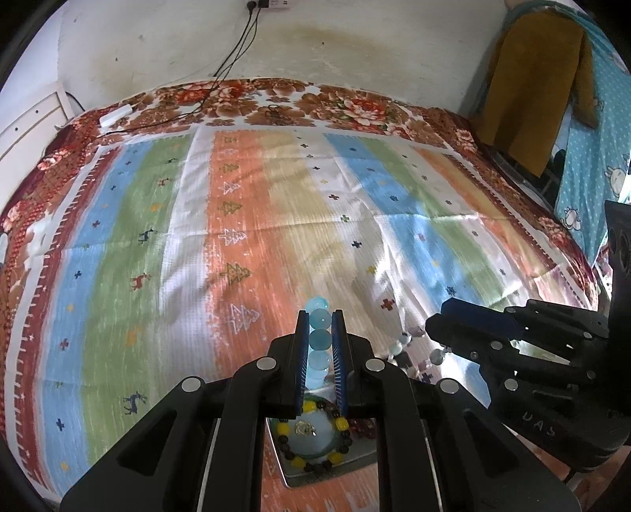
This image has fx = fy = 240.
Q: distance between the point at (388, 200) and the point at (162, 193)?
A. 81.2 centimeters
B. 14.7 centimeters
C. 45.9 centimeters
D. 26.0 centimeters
C.
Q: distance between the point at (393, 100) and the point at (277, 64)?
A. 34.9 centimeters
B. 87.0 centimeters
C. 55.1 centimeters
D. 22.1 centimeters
C.
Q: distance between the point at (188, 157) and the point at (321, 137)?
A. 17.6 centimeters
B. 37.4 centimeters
B.
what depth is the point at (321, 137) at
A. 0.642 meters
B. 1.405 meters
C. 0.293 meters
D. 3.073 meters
A.
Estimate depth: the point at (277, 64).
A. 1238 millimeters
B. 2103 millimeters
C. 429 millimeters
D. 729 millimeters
D.
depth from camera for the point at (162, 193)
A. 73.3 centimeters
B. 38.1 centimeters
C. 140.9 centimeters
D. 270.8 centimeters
B.
